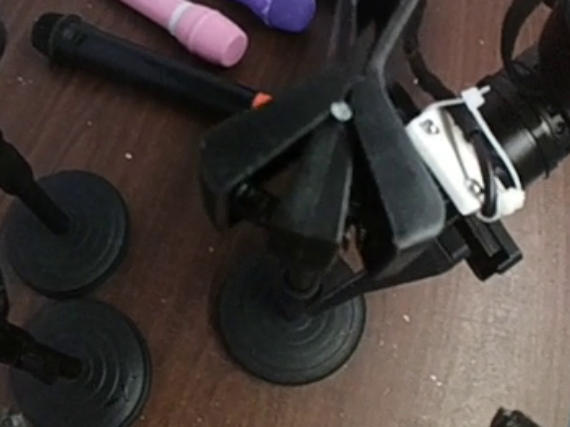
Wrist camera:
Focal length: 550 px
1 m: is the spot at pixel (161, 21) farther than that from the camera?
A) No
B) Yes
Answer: A) No
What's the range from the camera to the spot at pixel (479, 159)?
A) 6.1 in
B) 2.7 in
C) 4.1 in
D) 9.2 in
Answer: D) 9.2 in
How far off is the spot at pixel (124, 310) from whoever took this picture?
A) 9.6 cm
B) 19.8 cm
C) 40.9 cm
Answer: C) 40.9 cm
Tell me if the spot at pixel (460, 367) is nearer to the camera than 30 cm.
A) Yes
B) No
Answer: B) No
